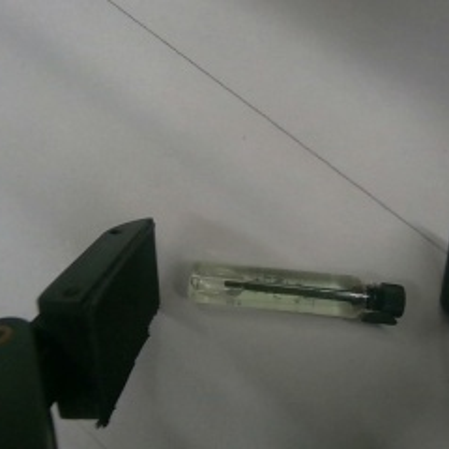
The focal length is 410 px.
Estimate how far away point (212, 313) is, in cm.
10.7
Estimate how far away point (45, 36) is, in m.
0.123
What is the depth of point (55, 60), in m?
0.121
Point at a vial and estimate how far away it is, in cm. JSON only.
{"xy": [270, 289], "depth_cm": 10.0}
